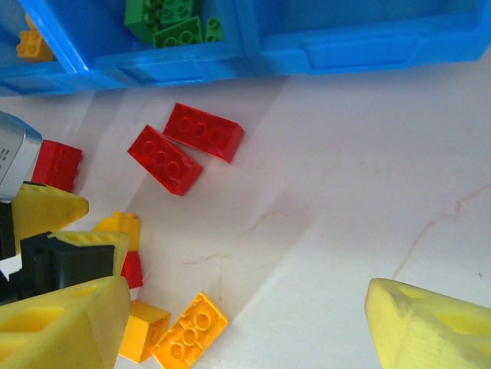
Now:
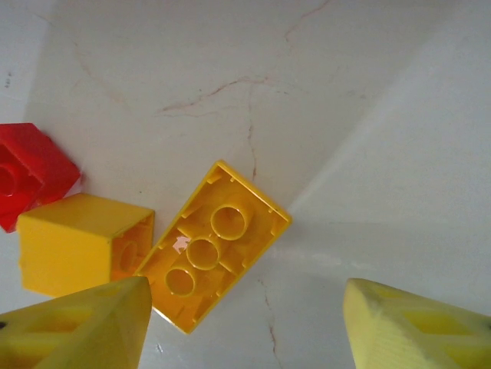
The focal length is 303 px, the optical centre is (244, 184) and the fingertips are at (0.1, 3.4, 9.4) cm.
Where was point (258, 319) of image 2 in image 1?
out of view
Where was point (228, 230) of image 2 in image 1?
[202, 325]
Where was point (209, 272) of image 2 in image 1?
[191, 348]
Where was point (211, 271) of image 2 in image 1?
[192, 347]
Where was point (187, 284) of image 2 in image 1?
[179, 353]
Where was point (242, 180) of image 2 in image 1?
[209, 301]
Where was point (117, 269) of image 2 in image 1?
[148, 341]
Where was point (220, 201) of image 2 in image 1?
[200, 310]
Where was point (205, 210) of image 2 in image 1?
[192, 314]
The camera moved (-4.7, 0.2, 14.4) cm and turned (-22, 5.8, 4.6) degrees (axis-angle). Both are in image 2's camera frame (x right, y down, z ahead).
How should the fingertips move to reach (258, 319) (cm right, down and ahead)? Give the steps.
Same point in image 1: out of view, so can't triangulate
Estimated depth: about 13.5 cm
Right of the camera = (x - centre x) * depth / focal length = (258 - 244) * 13.5 / 303 = 0.6 cm
Down from the camera = (y - centre y) * depth / focal length = (319 - 184) * 13.5 / 303 = 6.0 cm
From the fingertips = (right, down, depth) - fingertips = (0.6, 6.0, 13.5) - (0.1, 3.4, 9.4) = (0.5, 2.6, 4.1) cm
Would the fingertips close on that exact spot? no
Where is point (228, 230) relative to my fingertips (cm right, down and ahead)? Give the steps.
Same point in image 1: (202, 325)
Lens distortion: small
Corrected for the turn = (202, 325) rotated by (22, -5.8, -4.6) degrees = (182, 205)
Disparity in x = 182 - 228 = -46 px
Pixels from centre = 182 - 244 = -62 px
Depth = (focal length * move right - pixels from centre * move ahead) / disparity = (303 * (-4.7) - (-62) * 14.4) / (-46) = (-1424.1 - (-892.8)) / (-46) = -531.3 / (-46) = 11.5 cm
Right of the camera = (x - centre x) * depth / focal length = (228 - 244) * 11.5 / 303 = -0.6 cm
Down from the camera = (y - centre y) * depth / focal length = (230 - 184) * 11.5 / 303 = 1.7 cm
From the fingertips = (right, down, depth) - fingertips = (-0.6, 1.7, 11.5) - (0.1, 3.4, 9.4) = (-0.7, -1.7, 2.1) cm
Would the fingertips close on that exact spot? no
